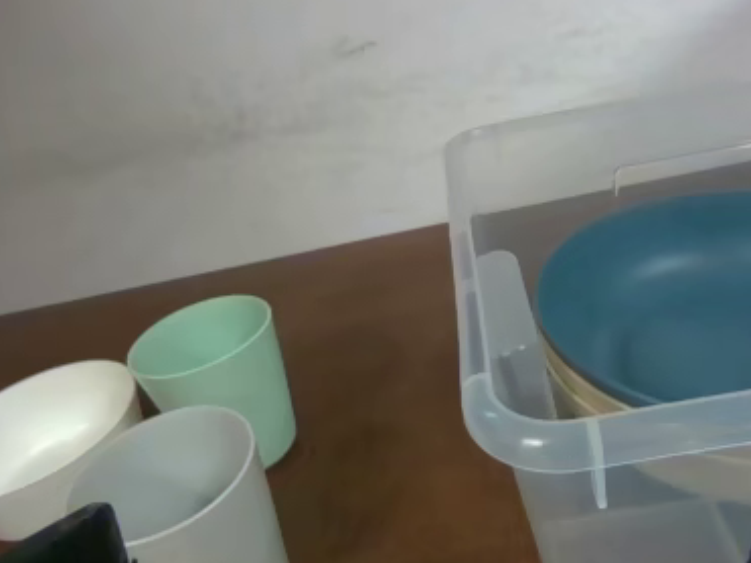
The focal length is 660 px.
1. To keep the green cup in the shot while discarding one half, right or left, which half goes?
right
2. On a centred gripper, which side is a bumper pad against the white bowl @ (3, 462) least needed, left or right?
right
